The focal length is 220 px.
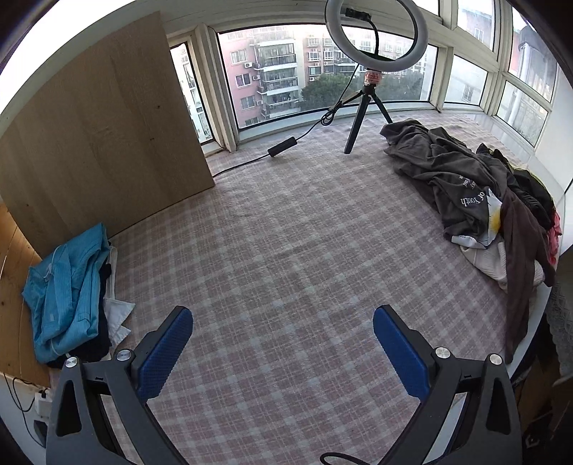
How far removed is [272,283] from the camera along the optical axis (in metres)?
0.313

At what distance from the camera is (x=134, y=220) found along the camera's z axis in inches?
16.18

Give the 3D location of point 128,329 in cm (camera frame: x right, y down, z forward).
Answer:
(-26.1, 14.6, 27.9)

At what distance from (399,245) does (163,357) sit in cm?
34.9

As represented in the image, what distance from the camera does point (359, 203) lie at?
0.381 meters

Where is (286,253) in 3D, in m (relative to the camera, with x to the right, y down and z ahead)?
(0.004, 0.017, 0.339)

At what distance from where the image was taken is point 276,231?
363mm

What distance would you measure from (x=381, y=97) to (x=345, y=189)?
0.520 meters

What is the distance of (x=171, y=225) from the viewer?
39.9 cm

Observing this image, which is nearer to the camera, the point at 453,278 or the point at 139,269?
the point at 453,278

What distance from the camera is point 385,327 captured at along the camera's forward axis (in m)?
0.094

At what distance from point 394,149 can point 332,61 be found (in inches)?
12.82

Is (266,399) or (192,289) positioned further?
(192,289)

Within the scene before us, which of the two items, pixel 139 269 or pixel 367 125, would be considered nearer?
pixel 139 269

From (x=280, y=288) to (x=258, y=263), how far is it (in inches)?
2.13

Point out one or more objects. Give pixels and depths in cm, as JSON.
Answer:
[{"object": "plaid cloth", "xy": [287, 250], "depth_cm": 34.0}, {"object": "board", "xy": [107, 143], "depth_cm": 28.4}]

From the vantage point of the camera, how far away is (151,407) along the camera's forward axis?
209 mm

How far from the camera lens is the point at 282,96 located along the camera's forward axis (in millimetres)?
509
